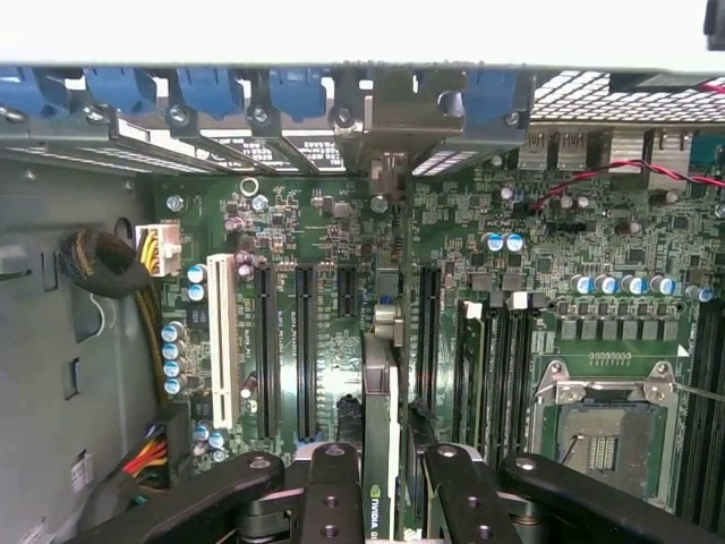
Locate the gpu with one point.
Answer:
(382, 375)

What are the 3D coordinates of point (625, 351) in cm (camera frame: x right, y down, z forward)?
(13.6, 3.9, 22.8)

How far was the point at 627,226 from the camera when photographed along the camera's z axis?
0.214m

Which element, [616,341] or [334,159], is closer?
[334,159]

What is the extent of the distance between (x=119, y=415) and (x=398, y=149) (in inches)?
6.77

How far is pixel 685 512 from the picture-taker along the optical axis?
23.9cm

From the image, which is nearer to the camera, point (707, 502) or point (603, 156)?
point (603, 156)

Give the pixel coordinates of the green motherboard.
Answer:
[284,221]

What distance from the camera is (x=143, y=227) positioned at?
199mm

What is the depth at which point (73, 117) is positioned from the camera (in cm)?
10.8

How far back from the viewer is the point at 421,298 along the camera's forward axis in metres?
0.223

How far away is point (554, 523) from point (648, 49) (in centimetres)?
8.8

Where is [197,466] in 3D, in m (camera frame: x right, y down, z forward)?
(-0.087, 0.101, 0.236)

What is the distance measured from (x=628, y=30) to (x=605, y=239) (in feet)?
0.576

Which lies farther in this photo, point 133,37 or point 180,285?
point 180,285

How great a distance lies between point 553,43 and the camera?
6.7cm

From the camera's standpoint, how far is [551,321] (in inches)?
8.93

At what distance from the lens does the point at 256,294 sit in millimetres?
223

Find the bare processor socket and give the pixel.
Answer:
(600,435)

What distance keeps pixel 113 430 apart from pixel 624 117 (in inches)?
9.87
